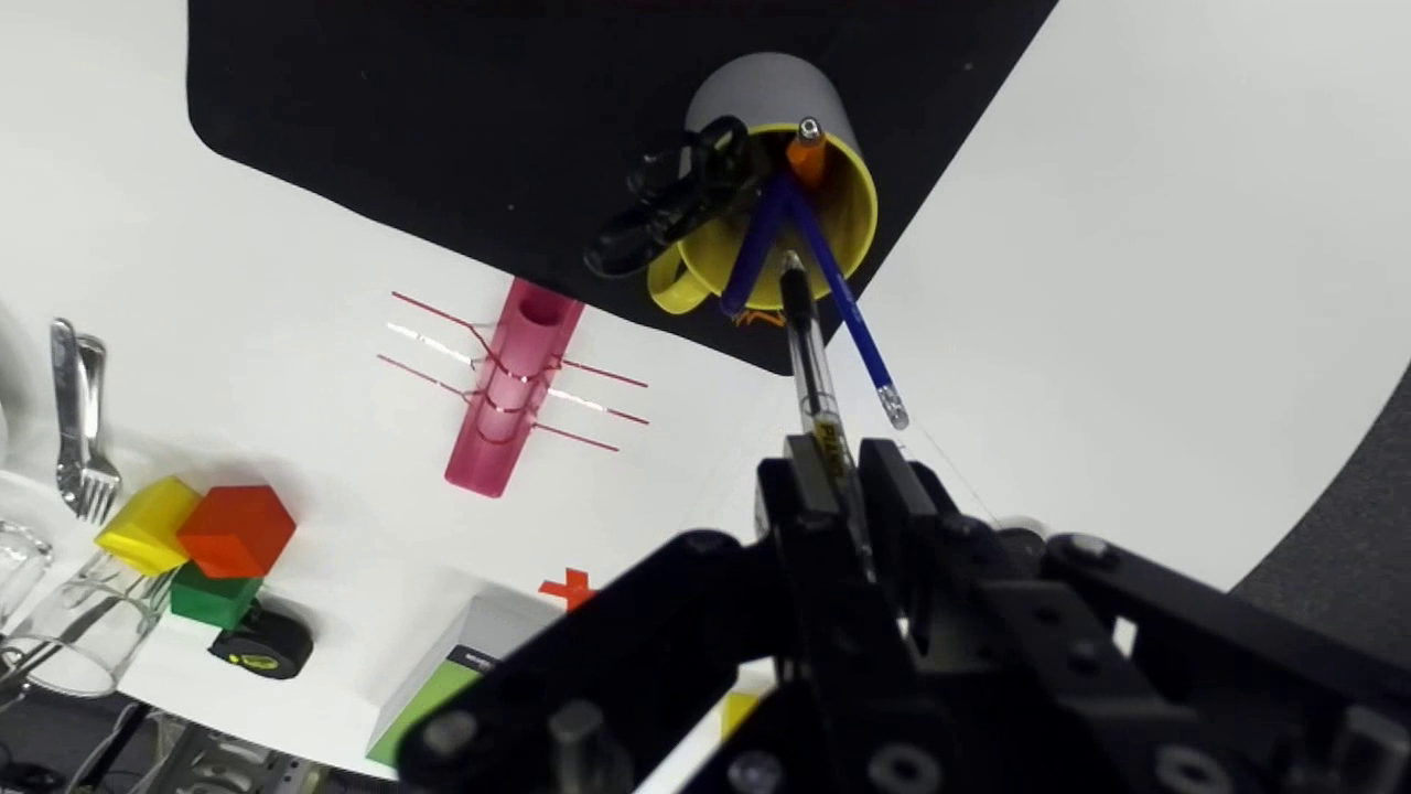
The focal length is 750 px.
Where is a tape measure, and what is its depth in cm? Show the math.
Pixel: (264, 643)
Opposite edges: (250, 672), (278, 613)
Size in the image = √((278 - 250)² + (672 - 613)²) = 65 px
True size ≈ 6.0 cm
Distance from the camera = focal length · true size / size in the image = 750 · 6.0 / 65 = 69.2 cm
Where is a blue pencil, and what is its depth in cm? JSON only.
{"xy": [843, 304], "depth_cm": 31.1}
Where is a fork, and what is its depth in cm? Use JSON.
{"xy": [100, 485], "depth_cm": 58.1}
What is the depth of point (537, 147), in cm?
39.1
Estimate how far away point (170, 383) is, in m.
0.517
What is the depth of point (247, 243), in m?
0.444
